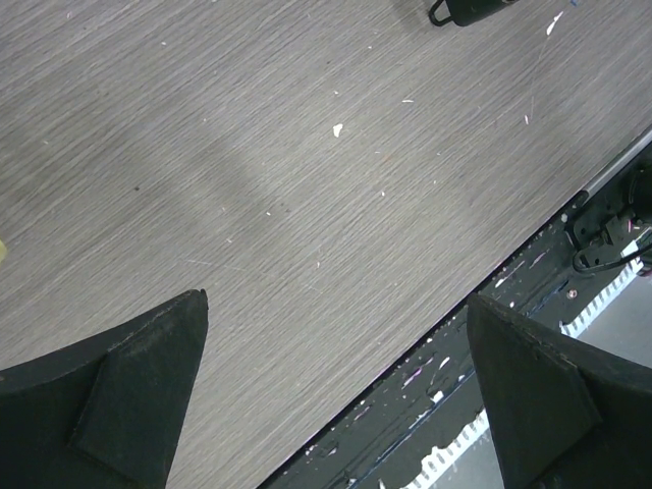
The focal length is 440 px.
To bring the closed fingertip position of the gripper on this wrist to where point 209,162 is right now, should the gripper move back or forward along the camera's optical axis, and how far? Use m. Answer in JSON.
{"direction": "forward", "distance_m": 0.161}

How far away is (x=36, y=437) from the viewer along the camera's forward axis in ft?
0.222

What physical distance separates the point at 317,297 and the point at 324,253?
3.6 centimetres

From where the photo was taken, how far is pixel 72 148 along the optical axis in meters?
0.282

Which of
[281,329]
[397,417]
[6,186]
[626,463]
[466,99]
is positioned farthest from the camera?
[397,417]

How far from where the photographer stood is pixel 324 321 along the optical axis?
1.174ft

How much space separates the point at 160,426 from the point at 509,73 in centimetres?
39.0

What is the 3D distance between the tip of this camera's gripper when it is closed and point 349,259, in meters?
0.208

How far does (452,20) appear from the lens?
354 millimetres

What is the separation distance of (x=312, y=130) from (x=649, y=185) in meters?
0.338

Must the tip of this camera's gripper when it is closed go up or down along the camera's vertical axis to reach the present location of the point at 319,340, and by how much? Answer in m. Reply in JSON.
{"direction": "down", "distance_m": 0.060}

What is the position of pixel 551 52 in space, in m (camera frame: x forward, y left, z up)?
(0.393, -0.207, 0.176)

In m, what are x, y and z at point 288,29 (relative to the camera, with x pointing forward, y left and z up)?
(0.314, 0.026, 0.153)

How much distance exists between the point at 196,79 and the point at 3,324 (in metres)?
0.200

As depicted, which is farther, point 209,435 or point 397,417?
point 397,417

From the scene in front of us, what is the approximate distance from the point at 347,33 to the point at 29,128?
0.730 ft

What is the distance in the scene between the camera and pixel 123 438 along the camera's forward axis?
0.310 ft

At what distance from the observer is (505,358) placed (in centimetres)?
11.2

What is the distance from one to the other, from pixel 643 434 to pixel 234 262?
0.289 meters

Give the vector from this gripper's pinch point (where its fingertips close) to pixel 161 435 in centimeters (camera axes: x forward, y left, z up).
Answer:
(-3.6, 4.5, -3.0)

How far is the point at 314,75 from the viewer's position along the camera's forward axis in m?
0.325

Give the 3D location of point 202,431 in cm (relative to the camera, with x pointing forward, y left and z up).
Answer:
(33.8, 9.4, -14.3)

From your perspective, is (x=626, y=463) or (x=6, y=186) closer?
(x=626, y=463)

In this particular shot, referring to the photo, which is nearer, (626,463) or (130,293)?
(626,463)

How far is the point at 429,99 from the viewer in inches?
14.12

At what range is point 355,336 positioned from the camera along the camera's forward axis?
369 millimetres

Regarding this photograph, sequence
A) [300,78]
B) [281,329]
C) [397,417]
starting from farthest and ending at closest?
[397,417] > [281,329] > [300,78]
